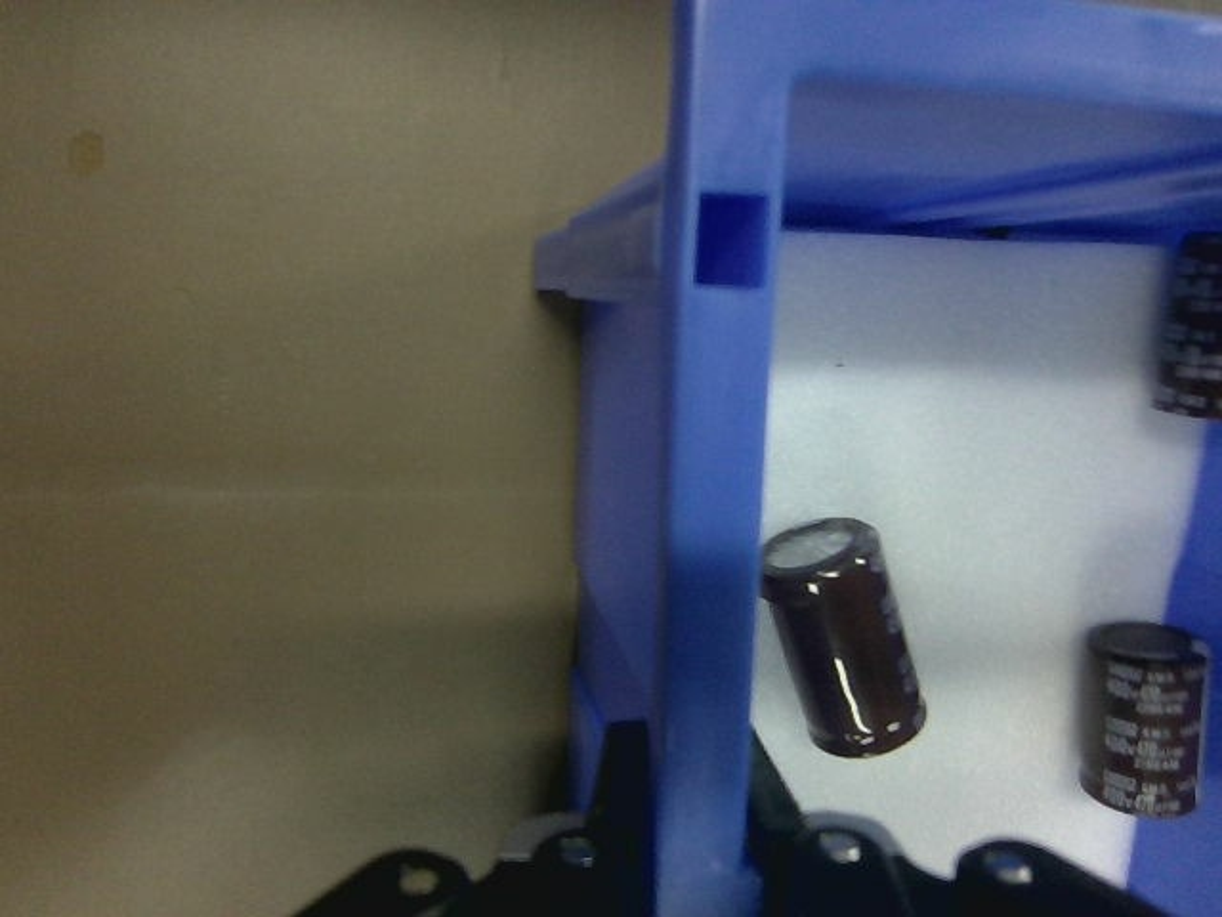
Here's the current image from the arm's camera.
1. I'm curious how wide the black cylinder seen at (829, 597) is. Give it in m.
My estimate is 0.029m.
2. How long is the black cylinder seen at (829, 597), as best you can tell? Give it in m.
That's around 0.060m.
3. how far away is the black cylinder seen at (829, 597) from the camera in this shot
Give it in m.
The camera is 0.214m from the black cylinder seen at (829, 597).
